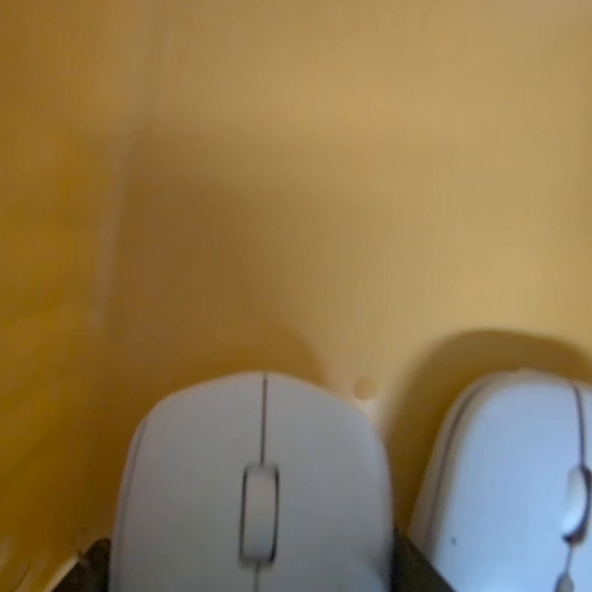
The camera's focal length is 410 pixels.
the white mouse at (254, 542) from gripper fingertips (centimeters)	2.3
